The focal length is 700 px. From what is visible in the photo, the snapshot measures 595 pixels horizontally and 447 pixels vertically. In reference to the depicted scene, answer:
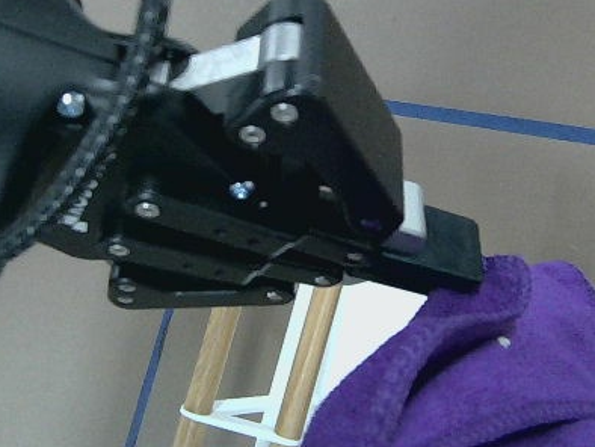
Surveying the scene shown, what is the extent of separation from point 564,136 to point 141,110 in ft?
1.12

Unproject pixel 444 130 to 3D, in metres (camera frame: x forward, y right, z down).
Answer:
(0.474, 0.101, -0.064)

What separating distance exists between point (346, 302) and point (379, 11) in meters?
0.22

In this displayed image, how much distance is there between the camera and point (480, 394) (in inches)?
7.25

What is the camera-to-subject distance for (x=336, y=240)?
187 millimetres

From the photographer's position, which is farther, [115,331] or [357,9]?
[115,331]

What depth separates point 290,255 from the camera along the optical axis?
0.650ft

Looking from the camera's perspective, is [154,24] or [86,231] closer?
[154,24]

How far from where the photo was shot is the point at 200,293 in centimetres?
22.0

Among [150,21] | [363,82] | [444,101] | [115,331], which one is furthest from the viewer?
[115,331]

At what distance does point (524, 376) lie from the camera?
0.19 meters

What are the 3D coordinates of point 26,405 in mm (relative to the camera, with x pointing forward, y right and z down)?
(675, -256, 171)

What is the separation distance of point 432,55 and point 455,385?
13.58 inches

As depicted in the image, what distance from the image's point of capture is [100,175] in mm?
169

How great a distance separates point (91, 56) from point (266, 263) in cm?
8.1

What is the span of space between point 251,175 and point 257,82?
0.116 ft

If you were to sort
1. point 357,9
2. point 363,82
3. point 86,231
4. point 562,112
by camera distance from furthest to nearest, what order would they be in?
point 357,9
point 562,112
point 86,231
point 363,82

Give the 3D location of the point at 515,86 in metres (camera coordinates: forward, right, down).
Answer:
(0.450, 0.143, -0.089)

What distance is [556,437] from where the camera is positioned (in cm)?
18.1

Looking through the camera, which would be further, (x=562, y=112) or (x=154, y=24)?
(x=562, y=112)

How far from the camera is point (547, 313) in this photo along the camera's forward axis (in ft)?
0.72

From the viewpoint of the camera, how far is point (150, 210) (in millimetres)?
170

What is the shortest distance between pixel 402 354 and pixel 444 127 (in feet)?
1.03
